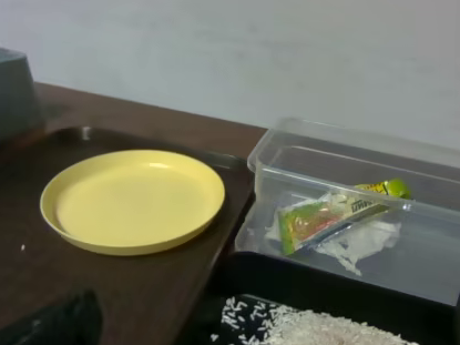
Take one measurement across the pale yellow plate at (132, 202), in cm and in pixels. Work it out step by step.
True size ≈ 18.1 cm
Edge pixels: (40, 202), (222, 202)
Size in the image = 222 - 40 = 182 px
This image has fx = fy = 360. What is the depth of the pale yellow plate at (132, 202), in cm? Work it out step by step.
Distance from the camera = focal length * true size / size in the image = 360 * 18.1 / 182 = 35.8 cm
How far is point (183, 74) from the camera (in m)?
0.616
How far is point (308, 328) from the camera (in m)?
0.278
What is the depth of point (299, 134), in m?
0.373
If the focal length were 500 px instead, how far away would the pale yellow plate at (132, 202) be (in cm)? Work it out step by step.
Distance from the camera = focal length * true size / size in the image = 500 * 18.1 / 182 = 49.7 cm
